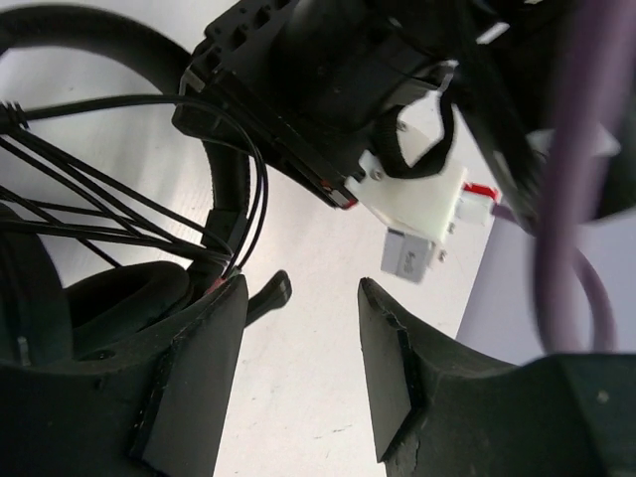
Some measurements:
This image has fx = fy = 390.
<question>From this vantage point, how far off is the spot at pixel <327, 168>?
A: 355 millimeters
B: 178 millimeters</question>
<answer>B</answer>
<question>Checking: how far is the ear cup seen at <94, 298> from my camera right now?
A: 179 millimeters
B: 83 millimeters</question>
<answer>A</answer>
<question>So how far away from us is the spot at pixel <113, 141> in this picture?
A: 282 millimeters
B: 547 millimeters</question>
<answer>A</answer>
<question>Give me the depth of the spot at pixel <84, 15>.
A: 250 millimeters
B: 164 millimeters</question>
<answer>B</answer>
